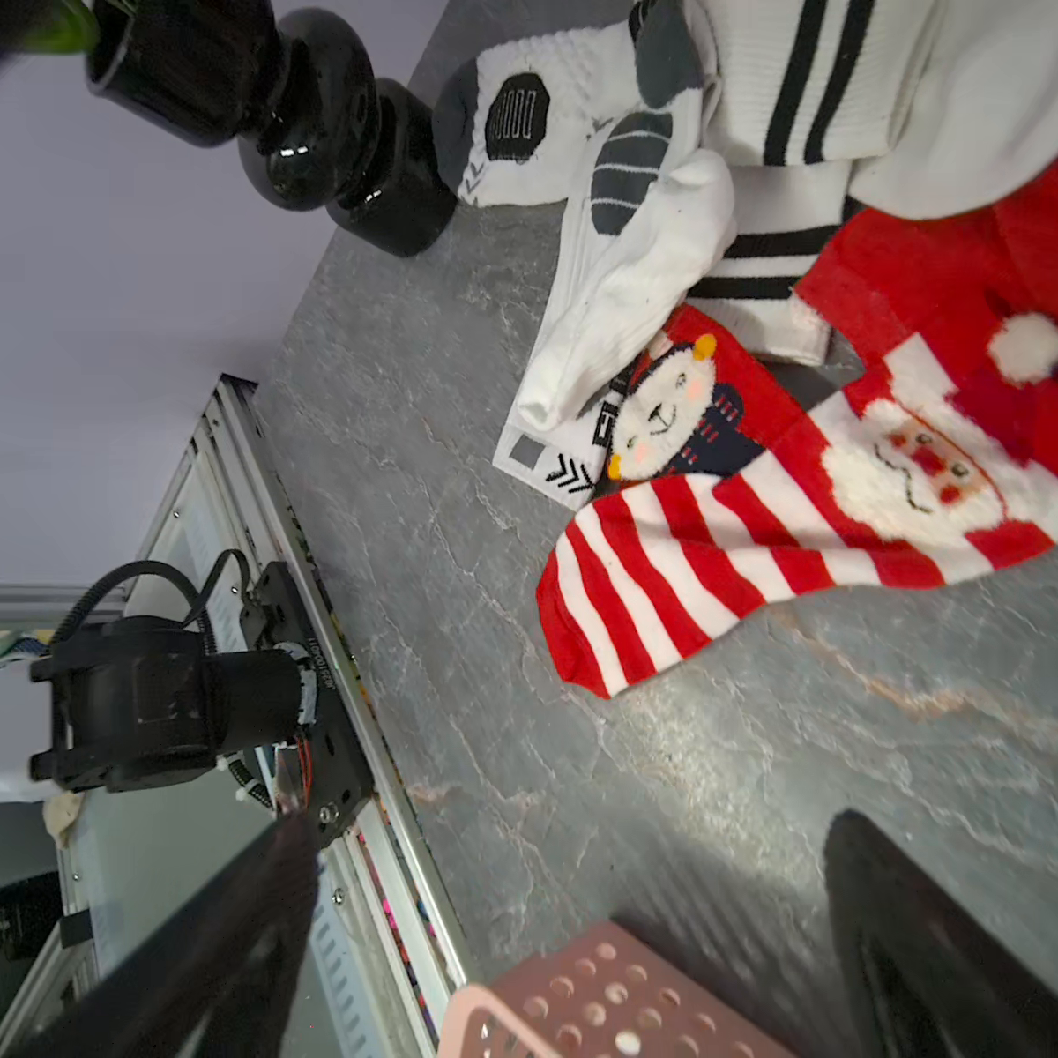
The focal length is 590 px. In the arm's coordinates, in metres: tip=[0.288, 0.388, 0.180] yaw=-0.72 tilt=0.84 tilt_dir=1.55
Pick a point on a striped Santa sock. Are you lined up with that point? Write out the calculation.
Striped Santa sock: pixel (945, 468)
Spot straight below the gripper: (821, 711)
Gap right in the picture ≈ 0.048 m
Gap up in the picture ≈ 0.080 m
Picture right, in the arm's axes = (cos(yaw), sin(yaw)) = (cos(-0.72), sin(-0.72)) = (0.752, -0.659)
Picture up, in the arm's axes = (-sin(yaw), cos(yaw)) = (0.659, 0.752)
Move = gap right × picture right + gap up × picture up = 0.048 × (0.752, -0.659) + 0.080 × (0.659, 0.752) = (0.089, 0.029) m
Target = tip + move = (0.288, 0.388) + (0.089, 0.029) = (0.377, 0.417) m
Length of the move = √(0.089² + 0.029²) = 0.094 m
Lined up (within 0.02 m)? 0.094 ≥ 0.02, so no
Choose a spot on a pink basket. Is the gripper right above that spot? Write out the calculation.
Pink basket: pixel (599, 1001)
Spot straight below the gripper: (821, 711)
Gap right in the picture ≈ -0.072 m
Gap up in the picture ≈ -0.098 m
Picture right, in the arm's axes = (cos(yaw), sin(yaw)) = (cos(-0.72), sin(-0.72)) = (0.752, -0.659)
Picture up, in the arm's axes = (-sin(yaw), cos(yaw)) = (0.659, 0.752)
Move = gap right × picture right + gap up × picture up = -0.072 × (0.752, -0.659) + (-0.098) × (0.659, 0.752) = (-0.119, -0.026) m
Target = tip + move = (0.288, 0.388) + (-0.119, -0.026) = (0.169, 0.362) m
Length of the move = √((-0.119)² + (-0.026)²) = 0.122 m
Lined up (within 0.02 m)? 0.122 ≥ 0.02, so no
